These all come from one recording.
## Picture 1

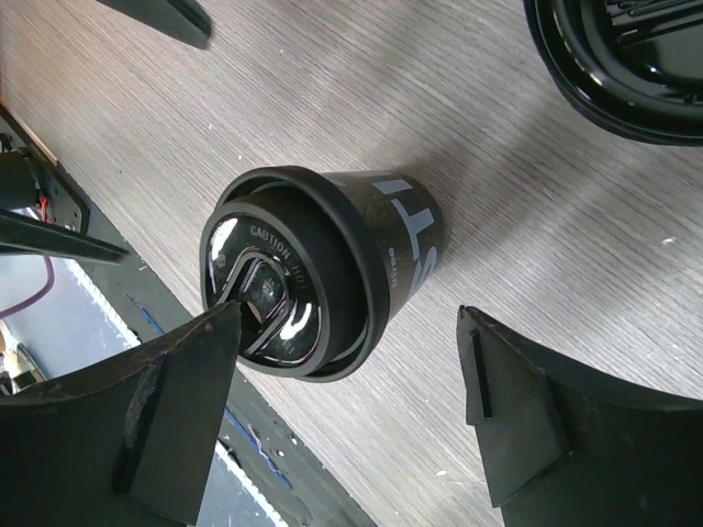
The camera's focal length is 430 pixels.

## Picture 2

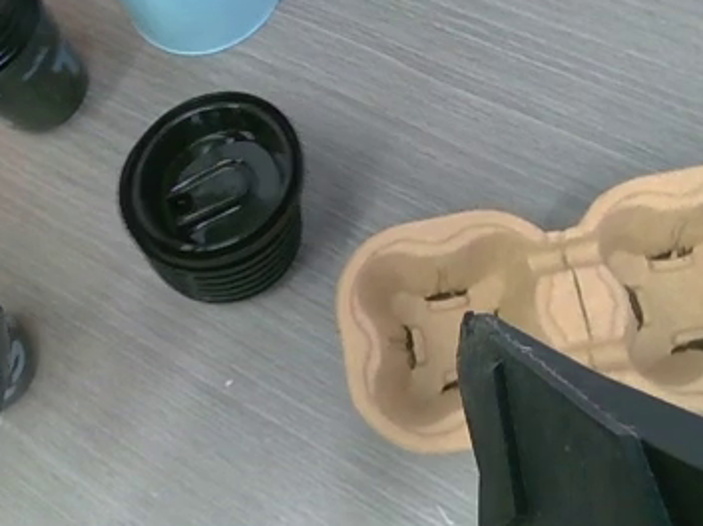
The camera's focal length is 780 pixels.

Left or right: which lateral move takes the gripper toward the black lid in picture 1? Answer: right
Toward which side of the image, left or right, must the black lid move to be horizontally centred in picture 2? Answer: right
